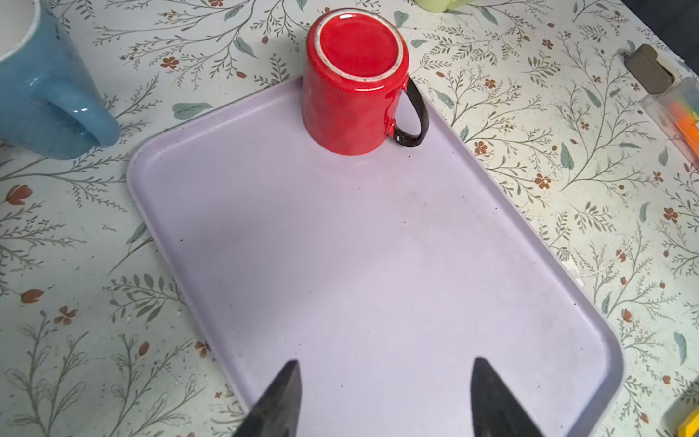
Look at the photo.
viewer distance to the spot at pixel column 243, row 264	26.8 centimetres.
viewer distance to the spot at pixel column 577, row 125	35.8 centimetres.
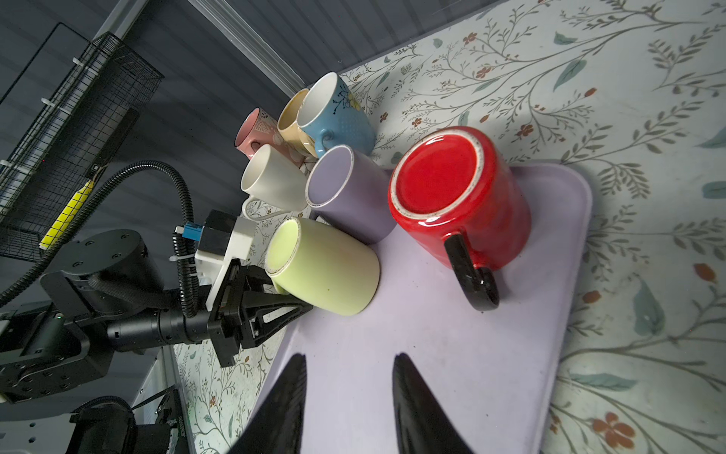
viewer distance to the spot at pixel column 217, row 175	69.0 centimetres.
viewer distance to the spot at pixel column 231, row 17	63.6 centimetres.
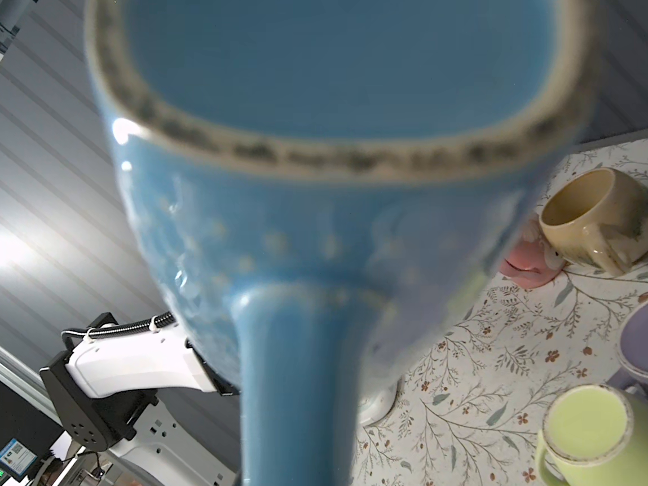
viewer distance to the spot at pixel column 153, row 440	41.8 centimetres.
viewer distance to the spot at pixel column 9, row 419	78.9 centimetres.
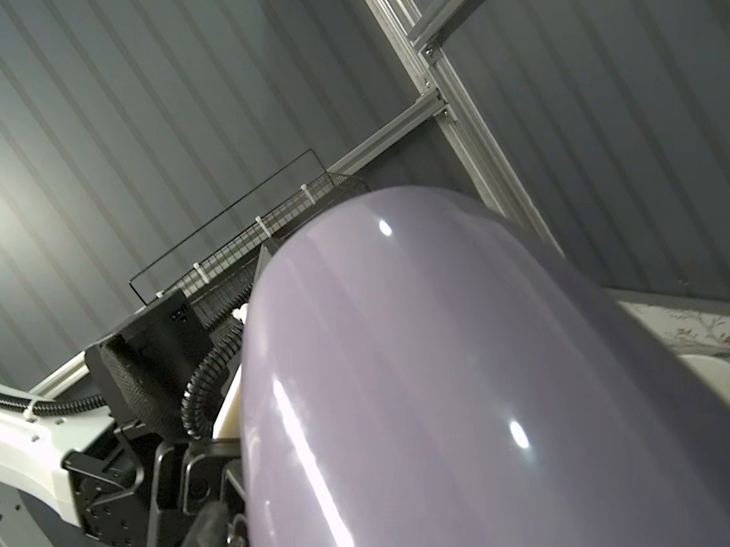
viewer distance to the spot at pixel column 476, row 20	65.6 centimetres.
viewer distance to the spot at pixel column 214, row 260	68.3 centimetres.
